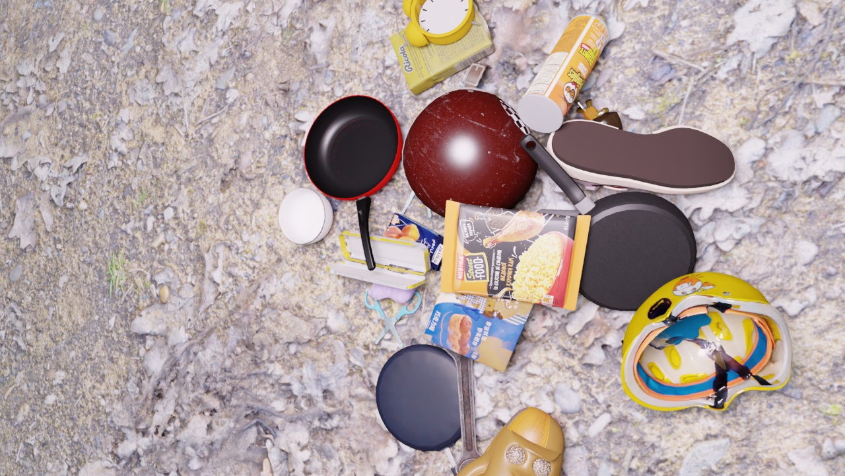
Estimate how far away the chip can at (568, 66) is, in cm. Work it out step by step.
Edges: (599, 17), (530, 128)
Physical size parallel to the image plane ≈ 21.3 cm
Size in pixels = sqrt((599 - 530)^2 + (128 - 17)^2) = 131 px
Focal length ≈ 610 px
Distance from the camera = focal length * physical size / size in pixels = 610 * 21.3 / 131 = 99.2 cm
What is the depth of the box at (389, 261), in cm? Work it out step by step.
Edges: (341, 247), (430, 267)
Physical size parallel to the image plane ≈ 17.2 cm
Size in pixels = sqrt((430 - 341)^2 + (267 - 247)^2) = 91 px
Distance from the camera = focal length * physical size / size in pixels = 610 * 17.2 / 91 = 115.3 cm
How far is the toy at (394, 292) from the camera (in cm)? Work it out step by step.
Edges: (368, 291), (412, 297)
Physical size parallel to the image plane ≈ 8.5 cm
Size in pixels = sqrt((412 - 368)^2 + (297 - 291)^2) = 44 px
Distance from the camera = focal length * physical size / size in pixels = 610 * 8.5 / 44 = 117.8 cm
